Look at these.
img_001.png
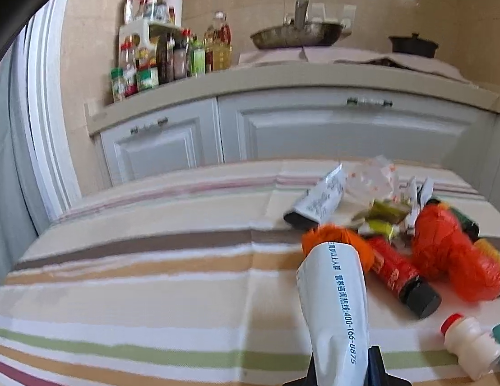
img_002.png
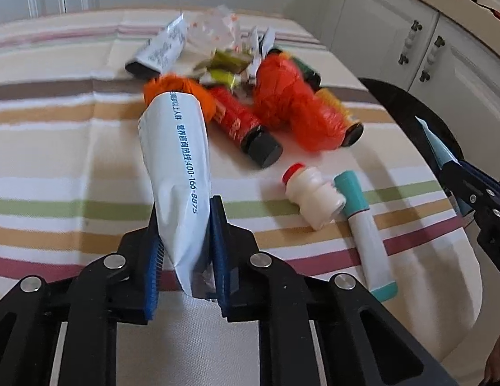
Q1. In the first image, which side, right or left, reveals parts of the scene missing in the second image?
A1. Left.

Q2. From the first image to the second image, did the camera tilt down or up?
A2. Down.

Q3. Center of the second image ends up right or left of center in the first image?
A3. Right.

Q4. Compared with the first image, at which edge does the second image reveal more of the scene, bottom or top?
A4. Bottom.

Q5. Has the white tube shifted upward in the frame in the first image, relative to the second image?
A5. No.

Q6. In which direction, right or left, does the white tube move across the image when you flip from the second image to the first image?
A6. Right.

